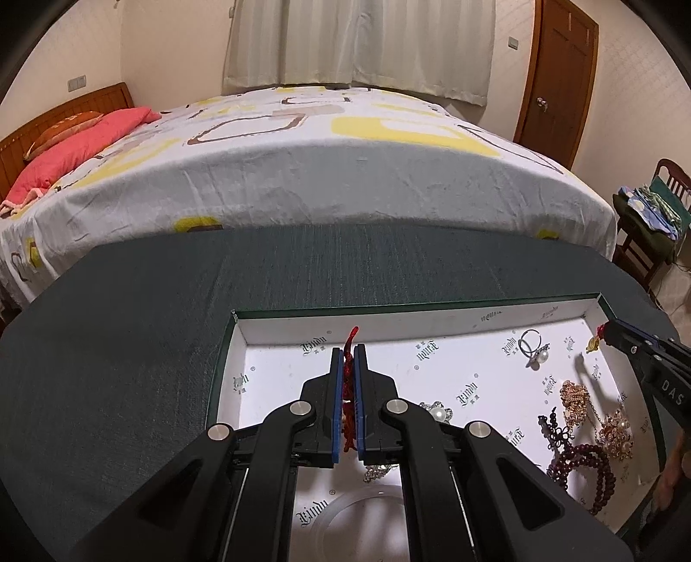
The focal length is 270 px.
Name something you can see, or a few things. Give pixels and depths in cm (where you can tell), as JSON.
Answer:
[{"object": "red cord", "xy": [347, 381]}, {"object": "tray", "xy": [276, 322], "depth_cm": 15.7}]

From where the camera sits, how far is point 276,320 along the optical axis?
15.6 cm

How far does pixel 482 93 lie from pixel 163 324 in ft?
6.490

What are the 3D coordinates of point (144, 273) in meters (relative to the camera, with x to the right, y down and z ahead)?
(-0.234, -0.018, 0.236)

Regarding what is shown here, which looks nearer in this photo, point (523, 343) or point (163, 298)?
point (523, 343)

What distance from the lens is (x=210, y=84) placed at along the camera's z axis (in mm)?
1122

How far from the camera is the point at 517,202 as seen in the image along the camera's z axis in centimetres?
32.8

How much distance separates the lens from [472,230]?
12.94 inches

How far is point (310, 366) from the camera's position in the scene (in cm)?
16.2

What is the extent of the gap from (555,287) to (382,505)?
30.0cm

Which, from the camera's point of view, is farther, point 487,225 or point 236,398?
point 487,225

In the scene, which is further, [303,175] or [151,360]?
[303,175]

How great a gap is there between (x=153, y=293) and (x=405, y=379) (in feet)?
0.801

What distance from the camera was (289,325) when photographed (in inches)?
6.28

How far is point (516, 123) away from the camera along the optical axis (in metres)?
1.395

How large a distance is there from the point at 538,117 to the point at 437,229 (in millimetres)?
2051

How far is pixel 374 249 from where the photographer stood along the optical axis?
28.2 cm

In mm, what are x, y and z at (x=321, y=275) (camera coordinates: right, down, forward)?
(-25, -13, 248)
